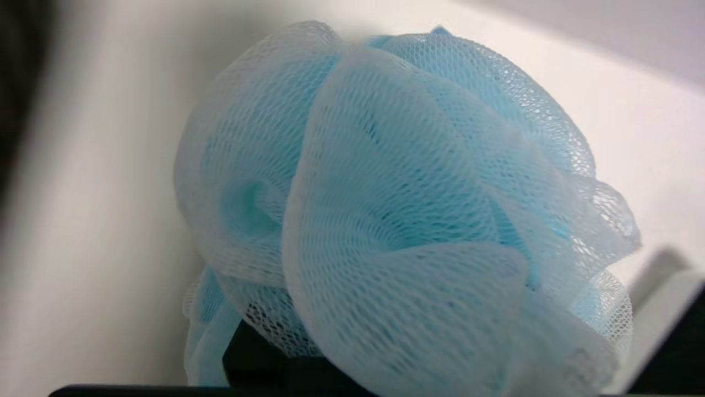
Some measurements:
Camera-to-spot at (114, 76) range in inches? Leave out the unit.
7.1
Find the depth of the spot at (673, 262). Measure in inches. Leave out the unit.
9.0
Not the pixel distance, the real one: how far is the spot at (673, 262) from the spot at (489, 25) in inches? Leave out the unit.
7.6
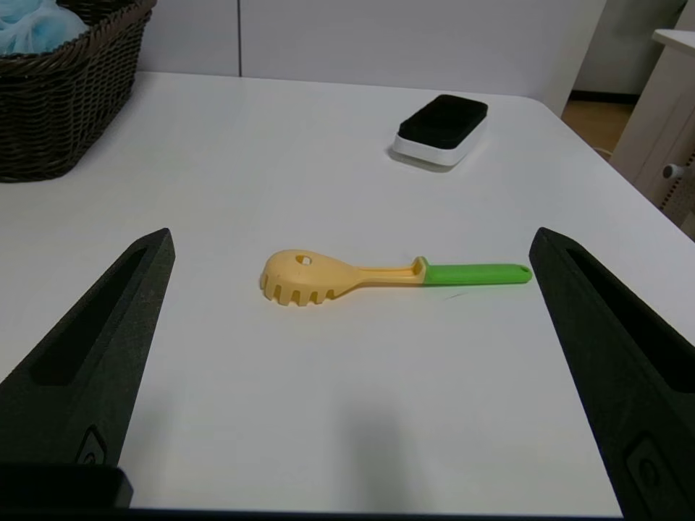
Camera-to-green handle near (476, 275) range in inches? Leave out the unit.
12.5
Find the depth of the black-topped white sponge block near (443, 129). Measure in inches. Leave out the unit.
17.8
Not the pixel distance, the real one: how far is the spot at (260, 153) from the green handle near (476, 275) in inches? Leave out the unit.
9.2
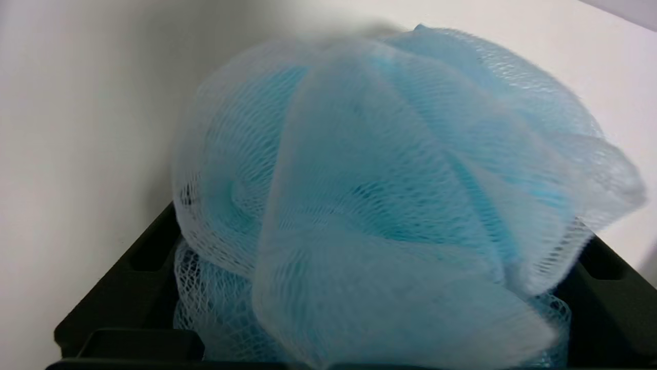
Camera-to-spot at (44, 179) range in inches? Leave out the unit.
5.2
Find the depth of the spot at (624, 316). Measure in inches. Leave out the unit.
2.7
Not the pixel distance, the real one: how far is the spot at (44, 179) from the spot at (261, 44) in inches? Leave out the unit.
4.1
